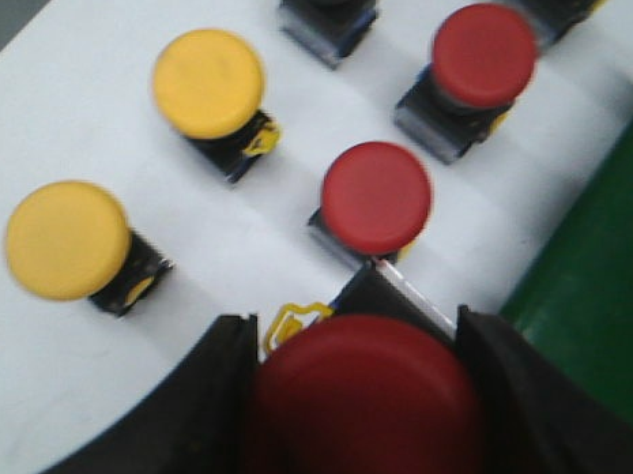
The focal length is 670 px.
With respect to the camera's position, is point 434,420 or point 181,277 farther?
point 181,277

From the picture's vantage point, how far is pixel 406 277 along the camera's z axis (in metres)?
0.291

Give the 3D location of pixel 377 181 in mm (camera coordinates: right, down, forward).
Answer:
(20, -18, 221)

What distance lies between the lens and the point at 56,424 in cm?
27.9

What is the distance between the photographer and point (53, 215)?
21.7 centimetres

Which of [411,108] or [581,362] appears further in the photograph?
[411,108]

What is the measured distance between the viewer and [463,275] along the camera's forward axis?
29.2 centimetres

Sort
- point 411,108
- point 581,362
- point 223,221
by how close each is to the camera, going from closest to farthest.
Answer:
point 581,362 < point 411,108 < point 223,221

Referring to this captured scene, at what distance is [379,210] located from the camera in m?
0.220

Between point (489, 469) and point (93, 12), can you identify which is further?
point (93, 12)

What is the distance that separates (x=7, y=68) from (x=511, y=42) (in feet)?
0.714

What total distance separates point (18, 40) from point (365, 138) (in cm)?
16.1

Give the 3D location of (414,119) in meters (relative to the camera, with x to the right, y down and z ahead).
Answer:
(0.042, -0.050, 0.281)

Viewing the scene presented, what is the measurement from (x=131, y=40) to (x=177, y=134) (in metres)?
0.049

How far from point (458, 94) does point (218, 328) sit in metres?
0.145

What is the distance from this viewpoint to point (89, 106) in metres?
0.301

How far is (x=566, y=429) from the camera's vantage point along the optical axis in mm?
81

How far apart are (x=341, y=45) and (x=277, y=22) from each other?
0.145 ft

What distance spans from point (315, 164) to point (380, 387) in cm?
20.5

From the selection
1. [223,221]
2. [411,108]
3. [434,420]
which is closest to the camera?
[434,420]

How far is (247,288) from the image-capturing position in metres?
0.290

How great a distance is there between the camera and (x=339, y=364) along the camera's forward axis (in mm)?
103

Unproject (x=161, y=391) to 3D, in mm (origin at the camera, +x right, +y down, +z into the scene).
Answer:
(-21, 21, 94)
